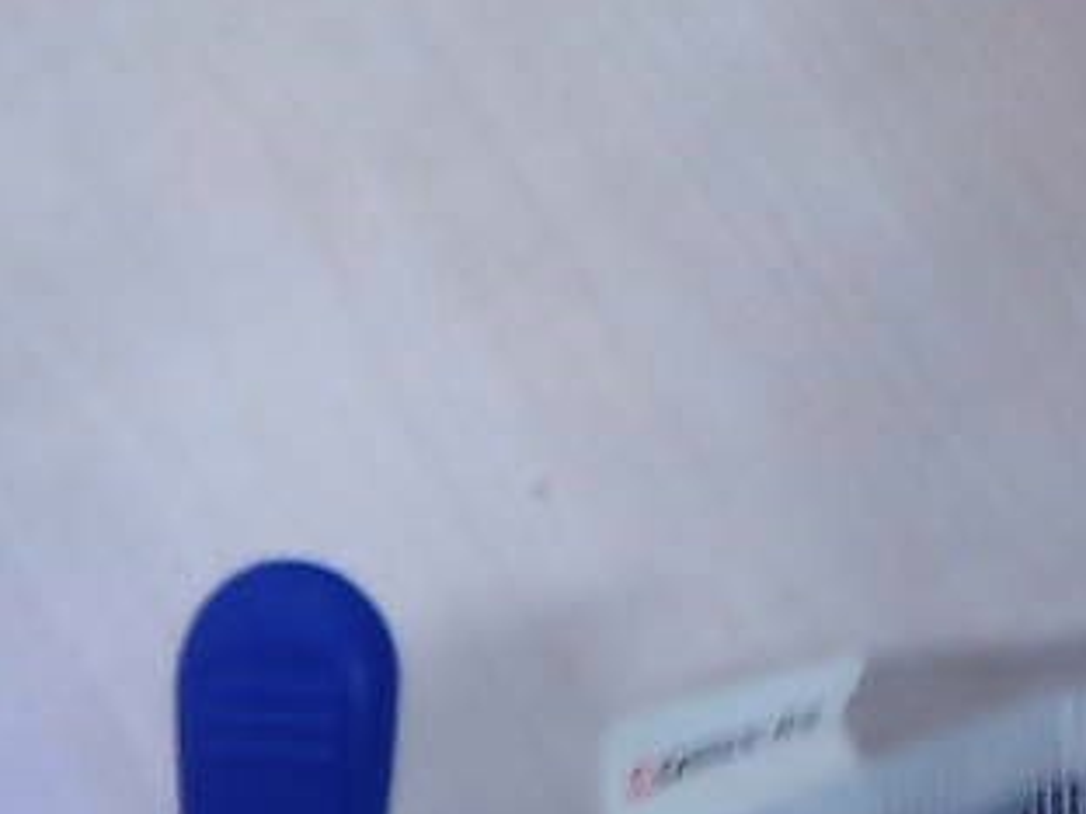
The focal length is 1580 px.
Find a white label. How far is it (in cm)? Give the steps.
Position in the image: (704, 760)
Endpoints: (602, 798), (843, 707)
Apparent size = sqrt((843 - 602)^2 + (798 - 707)^2) = 258 px
Real size: about 4.0 cm
Distance from the camera = focal length * real size / apparent size = 1580 * 4.0 / 258 = 24.5 cm
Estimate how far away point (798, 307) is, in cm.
25.8
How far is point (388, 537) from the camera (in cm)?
25.4
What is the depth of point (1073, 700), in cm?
24.6
